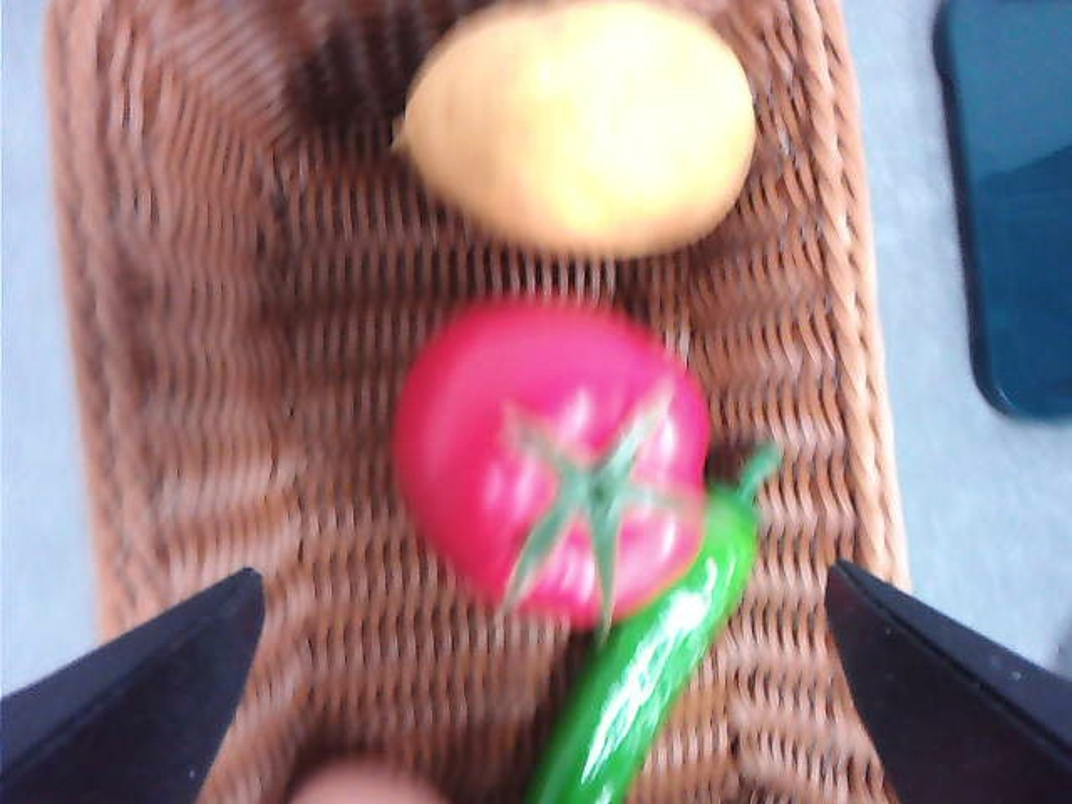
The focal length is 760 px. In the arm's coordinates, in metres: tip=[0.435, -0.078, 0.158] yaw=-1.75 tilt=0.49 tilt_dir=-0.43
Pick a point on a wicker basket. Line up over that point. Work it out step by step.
Wicker basket: pixel (265, 268)
Going straight down, the gripper lands at: (524, 559)
Gap right in the picture ≈ -0.072 m
Gap up in the picture ≈ 0.083 m
Picture right, in the arm's axes = (cos(yaw), sin(yaw)) = (cos(-1.75), sin(-1.75)) = (-0.178, -0.984)
Picture up, in the arm's axes = (-sin(yaw), cos(yaw)) = (0.984, -0.178)
Move = gap right * picture right + gap up * picture up = -0.072 * (-0.178, -0.984) + 0.083 * (0.984, -0.178) = (0.094, 0.056) m
New position = tip + move = (0.435, -0.078) + (0.094, 0.056) = (0.529, -0.022) m
Distance to move = sqrt(0.094^2 + 0.056^2) = 0.109 m
Lined up already (within 0.02 m)? 0.109 >= 0.02, so no
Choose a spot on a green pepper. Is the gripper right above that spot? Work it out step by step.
Green pepper: pixel (627, 690)
Going straight down, the gripper lands at: (524, 559)
Gap right in the picture ≈ 0.034 m
Gap up in the picture ≈ -0.041 m
Picture right, in the arm's axes = (cos(yaw), sin(yaw)) = (cos(-1.75), sin(-1.75)) = (-0.178, -0.984)
Picture up, in the arm's axes = (-sin(yaw), cos(yaw)) = (0.984, -0.178)
Move = gap right * picture right + gap up * picture up = 0.034 * (-0.178, -0.984) + (-0.041) * (0.984, -0.178) = (-0.046, -0.026) m
New position = tip + move = (0.435, -0.078) + (-0.046, -0.026) = (0.389, -0.104) m
Distance to move = sqrt((-0.046)^2 + (-0.026)^2) = 0.053 m
Lined up (within 0.02 m)? 0.053 >= 0.02, so no
